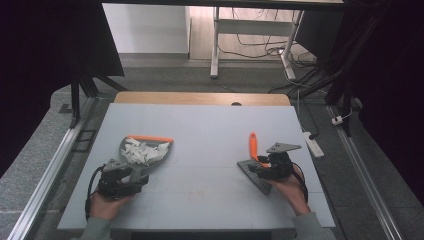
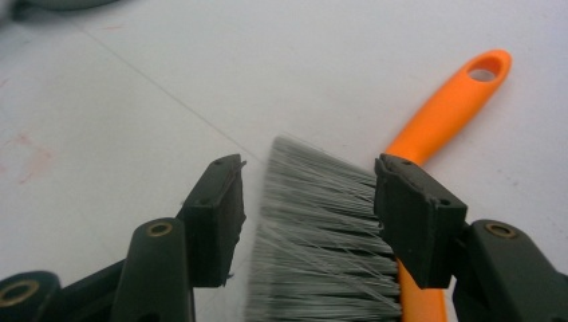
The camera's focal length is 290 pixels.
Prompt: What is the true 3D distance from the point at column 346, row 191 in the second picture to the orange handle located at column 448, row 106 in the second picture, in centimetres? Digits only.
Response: 7.4

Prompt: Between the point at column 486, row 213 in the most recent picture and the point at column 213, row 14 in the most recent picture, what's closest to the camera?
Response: point at column 486, row 213 in the most recent picture

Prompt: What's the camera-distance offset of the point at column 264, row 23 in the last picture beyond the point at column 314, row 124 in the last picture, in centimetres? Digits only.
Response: 5.9

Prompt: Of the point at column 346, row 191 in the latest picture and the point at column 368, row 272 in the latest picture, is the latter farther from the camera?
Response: No

